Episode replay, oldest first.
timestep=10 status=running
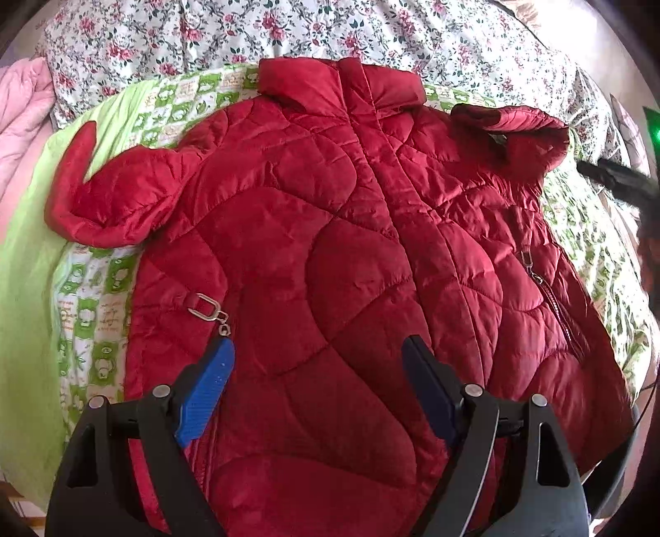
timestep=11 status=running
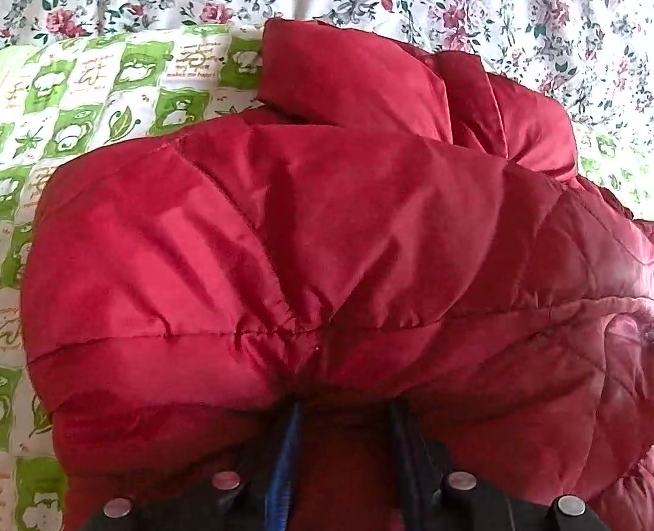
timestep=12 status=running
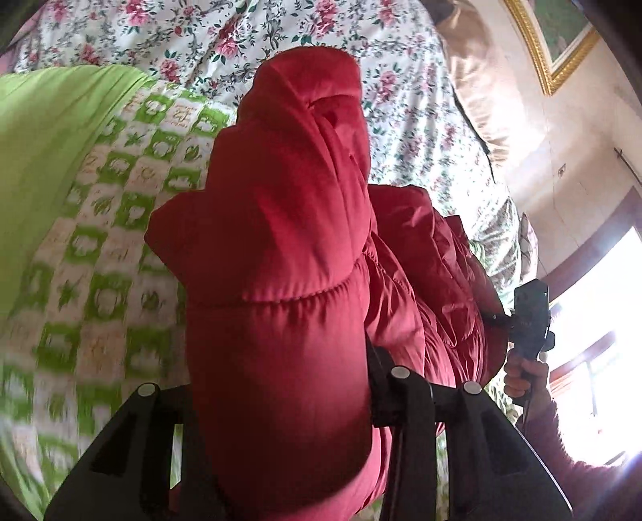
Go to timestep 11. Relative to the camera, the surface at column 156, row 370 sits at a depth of 0.10 metres.
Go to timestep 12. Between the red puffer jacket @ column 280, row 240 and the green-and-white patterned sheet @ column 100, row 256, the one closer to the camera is the red puffer jacket.
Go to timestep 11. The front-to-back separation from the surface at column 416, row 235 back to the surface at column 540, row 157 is 0.12 metres.
